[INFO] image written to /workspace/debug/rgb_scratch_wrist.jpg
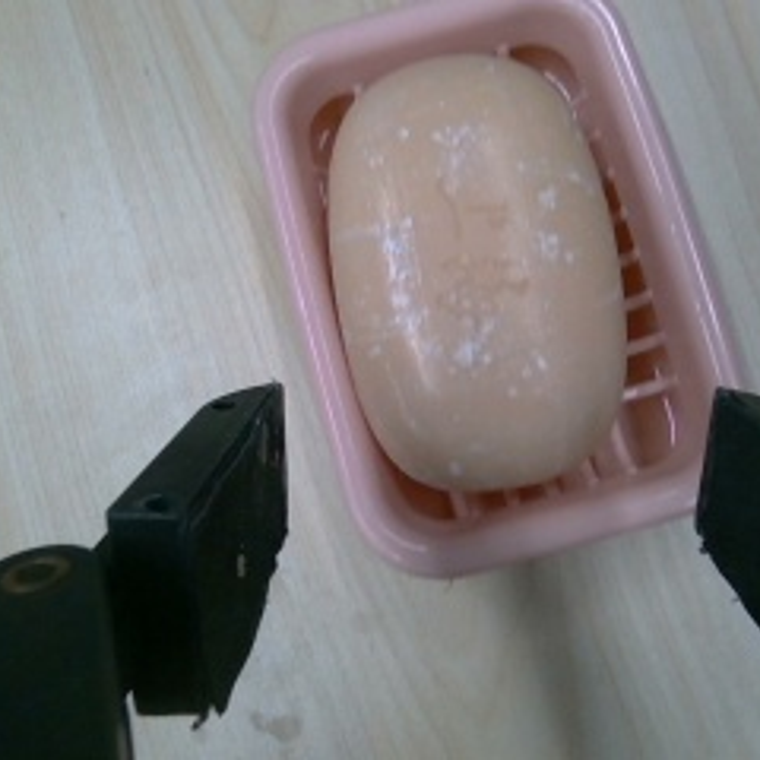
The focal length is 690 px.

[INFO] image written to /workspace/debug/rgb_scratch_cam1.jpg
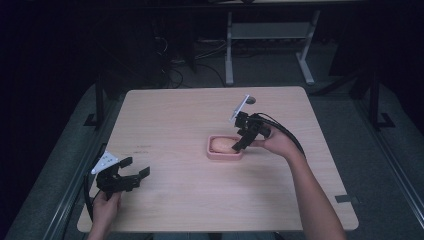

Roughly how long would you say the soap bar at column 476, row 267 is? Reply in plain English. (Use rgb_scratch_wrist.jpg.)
The estimated length of the soap bar at column 476, row 267 is 90 millimetres.
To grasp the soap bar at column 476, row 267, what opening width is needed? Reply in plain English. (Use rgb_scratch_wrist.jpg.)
In reality, the soap bar at column 476, row 267 is 56 millimetres wide.
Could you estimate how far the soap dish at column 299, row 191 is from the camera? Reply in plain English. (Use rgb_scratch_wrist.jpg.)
The camera is separated from the soap dish at column 299, row 191 by 148 millimetres.
